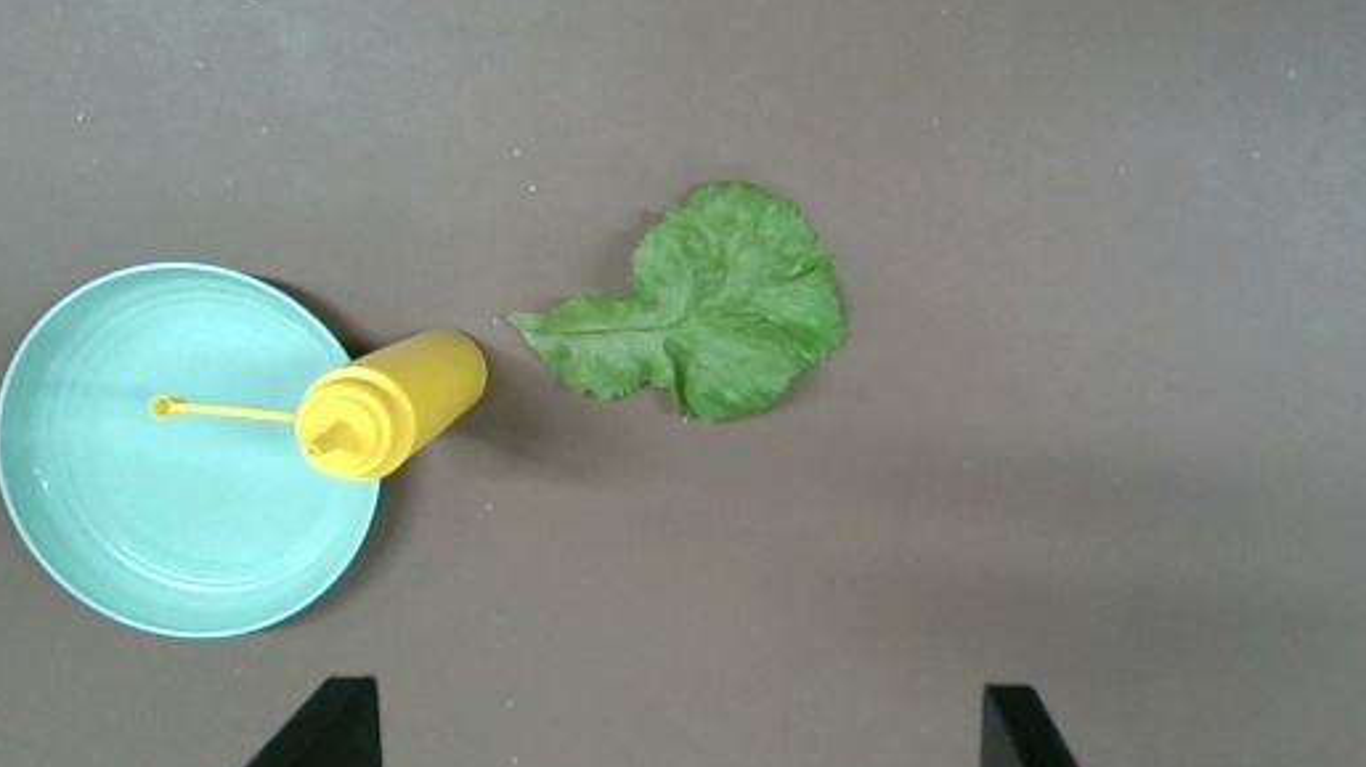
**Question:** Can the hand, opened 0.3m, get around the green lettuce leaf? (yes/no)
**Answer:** yes

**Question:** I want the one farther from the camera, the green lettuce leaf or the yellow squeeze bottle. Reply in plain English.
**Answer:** Comparing the green lettuce leaf with the yellow squeeze bottle, the object at greater depth is the green lettuce leaf.

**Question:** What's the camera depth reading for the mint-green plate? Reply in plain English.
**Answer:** The mint-green plate sits 0.551m from the camera.

